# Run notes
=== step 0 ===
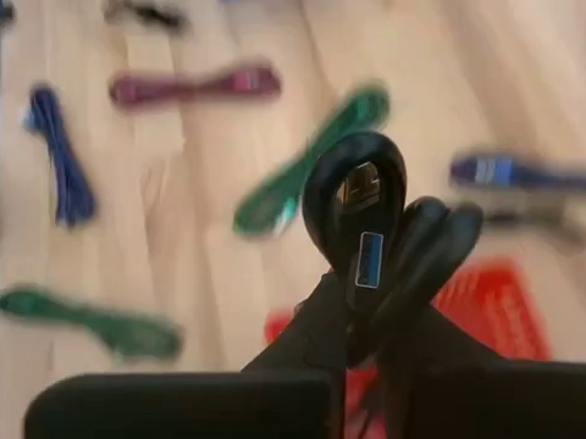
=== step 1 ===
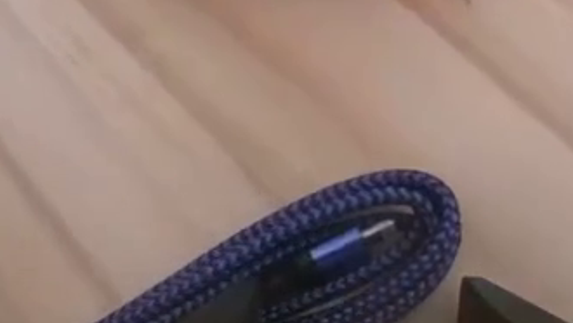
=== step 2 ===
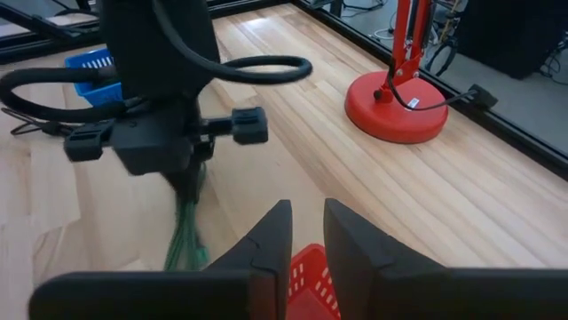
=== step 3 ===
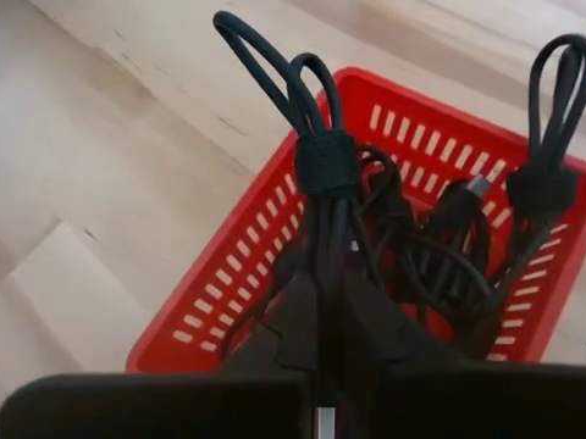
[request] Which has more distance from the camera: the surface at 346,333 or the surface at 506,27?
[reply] The surface at 506,27
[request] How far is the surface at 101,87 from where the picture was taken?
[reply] 10.2 inches
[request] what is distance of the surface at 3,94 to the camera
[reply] 10.5 inches
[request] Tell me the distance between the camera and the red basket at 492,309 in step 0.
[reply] 8.8 inches
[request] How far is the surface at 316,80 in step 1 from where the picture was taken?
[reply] 5.1 inches
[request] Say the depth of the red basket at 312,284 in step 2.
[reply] 9.9 inches
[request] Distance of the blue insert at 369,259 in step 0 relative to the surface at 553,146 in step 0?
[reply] 10.9 inches
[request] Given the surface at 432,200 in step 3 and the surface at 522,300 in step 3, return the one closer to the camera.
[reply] The surface at 522,300 in step 3
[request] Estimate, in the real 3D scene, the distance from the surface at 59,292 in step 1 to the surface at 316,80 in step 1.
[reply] 2.8 inches
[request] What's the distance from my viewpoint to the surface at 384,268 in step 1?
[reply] 4.1 inches
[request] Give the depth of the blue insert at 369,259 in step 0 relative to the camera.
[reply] 3.6 inches
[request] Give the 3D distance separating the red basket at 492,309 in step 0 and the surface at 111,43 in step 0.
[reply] 17.1 inches
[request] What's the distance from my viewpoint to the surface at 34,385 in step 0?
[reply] 12.9 inches
